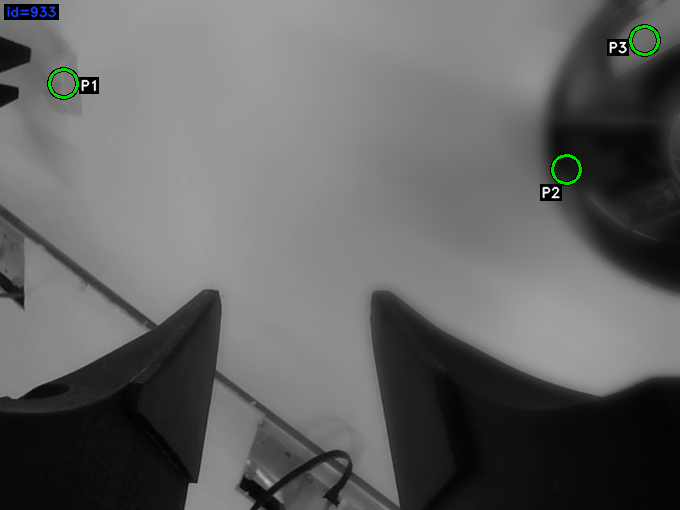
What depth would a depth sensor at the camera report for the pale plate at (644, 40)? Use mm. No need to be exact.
210 millimetres.
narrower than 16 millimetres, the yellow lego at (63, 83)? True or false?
False.
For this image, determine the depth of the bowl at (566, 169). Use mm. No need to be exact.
240 millimetres.
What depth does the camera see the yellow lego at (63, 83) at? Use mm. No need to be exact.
488 millimetres.
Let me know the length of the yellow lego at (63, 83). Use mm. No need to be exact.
58 millimetres.
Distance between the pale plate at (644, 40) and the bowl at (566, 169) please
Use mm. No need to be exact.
64 millimetres.
